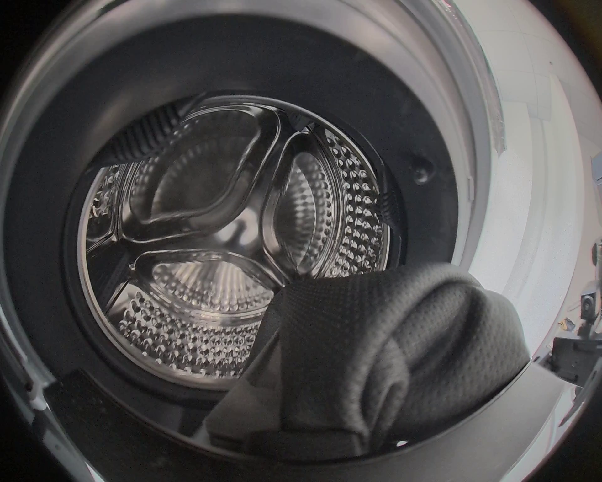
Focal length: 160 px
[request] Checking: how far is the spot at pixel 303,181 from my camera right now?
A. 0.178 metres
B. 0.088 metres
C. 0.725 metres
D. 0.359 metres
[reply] D.
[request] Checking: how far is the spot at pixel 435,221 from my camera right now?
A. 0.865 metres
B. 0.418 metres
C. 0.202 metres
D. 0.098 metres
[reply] D.
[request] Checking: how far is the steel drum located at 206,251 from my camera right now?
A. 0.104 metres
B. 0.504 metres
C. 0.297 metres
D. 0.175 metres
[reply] C.
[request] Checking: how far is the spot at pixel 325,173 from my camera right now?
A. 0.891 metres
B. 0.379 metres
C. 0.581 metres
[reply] B.
